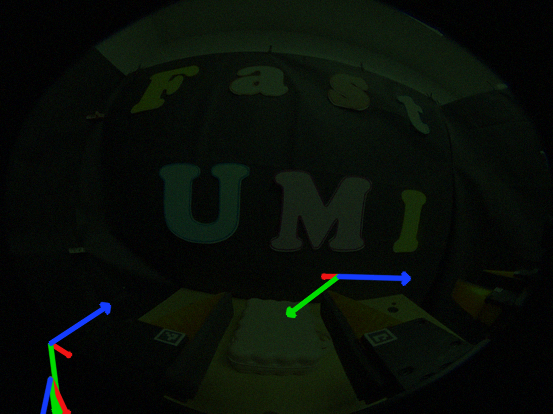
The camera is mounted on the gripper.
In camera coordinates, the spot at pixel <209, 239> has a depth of 24.0 inches.
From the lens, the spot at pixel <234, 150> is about 24.5 inches away.
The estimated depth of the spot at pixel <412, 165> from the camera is 25.6 inches.
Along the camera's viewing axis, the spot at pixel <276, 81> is 24.1 inches out.
